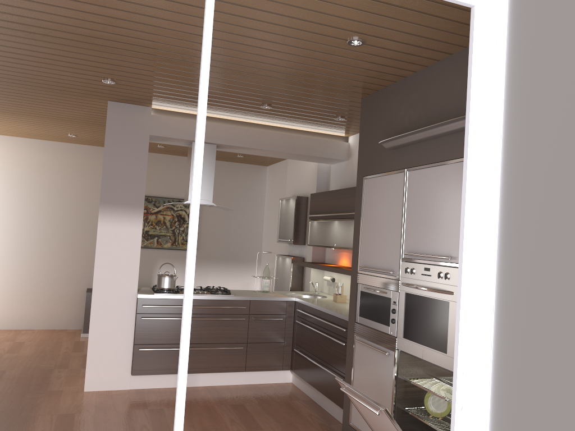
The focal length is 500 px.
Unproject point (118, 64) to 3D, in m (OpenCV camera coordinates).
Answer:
(-1.23, -1.10, 3.62)

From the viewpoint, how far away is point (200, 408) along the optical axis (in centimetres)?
431

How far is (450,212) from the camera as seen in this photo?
2.95 meters

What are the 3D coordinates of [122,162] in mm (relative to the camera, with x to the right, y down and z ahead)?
(-1561, -502, 4715)

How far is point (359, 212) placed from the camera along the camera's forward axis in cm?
398

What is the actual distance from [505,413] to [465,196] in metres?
0.84

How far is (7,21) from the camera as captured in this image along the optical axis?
2.97 m

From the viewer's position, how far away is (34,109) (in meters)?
5.25

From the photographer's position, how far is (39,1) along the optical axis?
8.79 feet

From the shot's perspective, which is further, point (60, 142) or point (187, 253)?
point (60, 142)

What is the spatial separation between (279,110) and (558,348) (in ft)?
10.6

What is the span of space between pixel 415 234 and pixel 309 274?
281cm

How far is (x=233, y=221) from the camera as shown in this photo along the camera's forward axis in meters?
8.10

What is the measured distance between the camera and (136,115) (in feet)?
15.7

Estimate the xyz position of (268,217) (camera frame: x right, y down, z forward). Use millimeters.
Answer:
(-314, 32, 8080)

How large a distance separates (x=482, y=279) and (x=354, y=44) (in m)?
1.69

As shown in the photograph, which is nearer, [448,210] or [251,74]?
[448,210]

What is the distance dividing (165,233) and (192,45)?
4.91 metres

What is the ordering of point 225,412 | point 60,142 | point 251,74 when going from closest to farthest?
point 251,74 → point 225,412 → point 60,142

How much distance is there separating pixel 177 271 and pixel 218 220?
1.03m

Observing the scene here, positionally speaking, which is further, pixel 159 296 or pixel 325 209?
pixel 325 209

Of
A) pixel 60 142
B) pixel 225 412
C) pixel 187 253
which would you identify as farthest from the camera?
pixel 60 142

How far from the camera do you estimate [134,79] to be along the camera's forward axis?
156 inches
